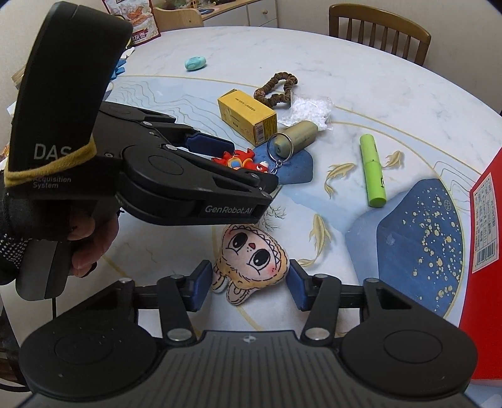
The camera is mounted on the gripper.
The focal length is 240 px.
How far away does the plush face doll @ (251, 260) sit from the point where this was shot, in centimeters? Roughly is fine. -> Approximately 13 cm.
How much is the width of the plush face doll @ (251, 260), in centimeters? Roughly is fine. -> Approximately 4 cm.
